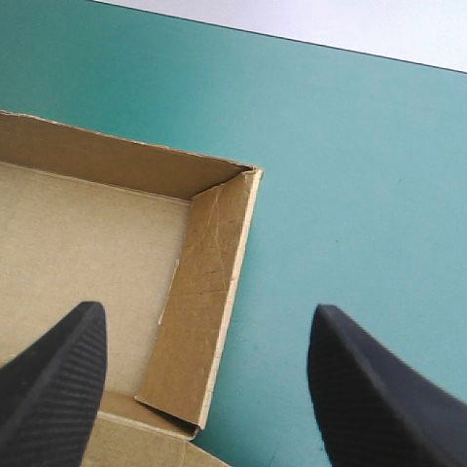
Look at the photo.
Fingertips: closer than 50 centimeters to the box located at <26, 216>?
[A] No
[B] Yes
[B] Yes
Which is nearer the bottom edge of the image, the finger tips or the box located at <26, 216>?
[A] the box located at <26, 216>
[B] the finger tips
[B] the finger tips
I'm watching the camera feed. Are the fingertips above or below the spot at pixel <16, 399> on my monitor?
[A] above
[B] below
[A] above
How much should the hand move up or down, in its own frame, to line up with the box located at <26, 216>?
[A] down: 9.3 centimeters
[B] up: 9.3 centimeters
[A] down: 9.3 centimeters
